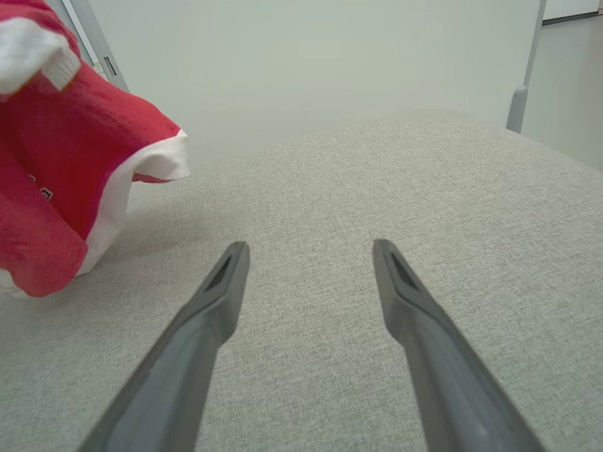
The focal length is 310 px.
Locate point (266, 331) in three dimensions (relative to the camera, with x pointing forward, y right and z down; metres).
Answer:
(0.195, -0.022, 0.066)

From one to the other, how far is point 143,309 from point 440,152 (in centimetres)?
32.0

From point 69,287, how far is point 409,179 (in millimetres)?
314

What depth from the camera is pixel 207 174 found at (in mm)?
387

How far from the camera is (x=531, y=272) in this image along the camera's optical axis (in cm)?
19.8

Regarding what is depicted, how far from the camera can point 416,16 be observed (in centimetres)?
65.9

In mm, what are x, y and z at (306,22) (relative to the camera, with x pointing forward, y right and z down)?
(625, 12, -415)

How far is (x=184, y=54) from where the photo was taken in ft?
2.01

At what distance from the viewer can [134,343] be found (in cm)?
20.1

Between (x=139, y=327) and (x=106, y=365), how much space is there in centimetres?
2.8

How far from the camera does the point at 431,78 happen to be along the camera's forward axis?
742mm

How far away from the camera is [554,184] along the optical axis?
0.26 m

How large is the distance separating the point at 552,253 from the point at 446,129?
22.4 centimetres

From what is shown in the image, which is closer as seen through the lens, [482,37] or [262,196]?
[262,196]

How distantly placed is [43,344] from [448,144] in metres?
0.41

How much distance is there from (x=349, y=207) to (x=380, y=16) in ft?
1.89

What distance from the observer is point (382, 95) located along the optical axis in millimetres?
740

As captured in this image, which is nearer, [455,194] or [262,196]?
[455,194]

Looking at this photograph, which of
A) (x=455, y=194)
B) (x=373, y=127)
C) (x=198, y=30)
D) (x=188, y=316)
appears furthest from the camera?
(x=198, y=30)

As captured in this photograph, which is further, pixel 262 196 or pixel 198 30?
pixel 198 30

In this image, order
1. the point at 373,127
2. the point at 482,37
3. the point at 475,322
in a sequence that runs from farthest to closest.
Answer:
1. the point at 482,37
2. the point at 373,127
3. the point at 475,322

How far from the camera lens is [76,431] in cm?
16.5

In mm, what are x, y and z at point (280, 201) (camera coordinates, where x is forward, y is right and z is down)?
(301, -20, -23)
